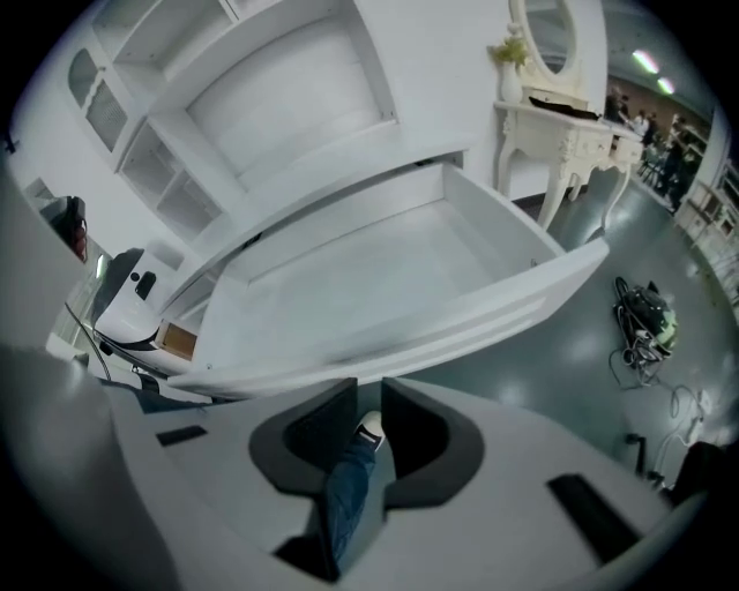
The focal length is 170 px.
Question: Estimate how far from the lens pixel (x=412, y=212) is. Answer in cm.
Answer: 34.2 cm from the camera.

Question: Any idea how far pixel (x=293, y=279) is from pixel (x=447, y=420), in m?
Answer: Around 0.364 m, point to point.

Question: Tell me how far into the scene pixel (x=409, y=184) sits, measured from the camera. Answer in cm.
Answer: Depth: 30.4 cm.

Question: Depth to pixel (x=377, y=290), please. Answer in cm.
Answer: 27.0 cm.

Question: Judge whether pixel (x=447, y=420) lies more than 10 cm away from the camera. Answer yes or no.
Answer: No

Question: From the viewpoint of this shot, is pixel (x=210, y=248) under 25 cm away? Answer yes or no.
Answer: No

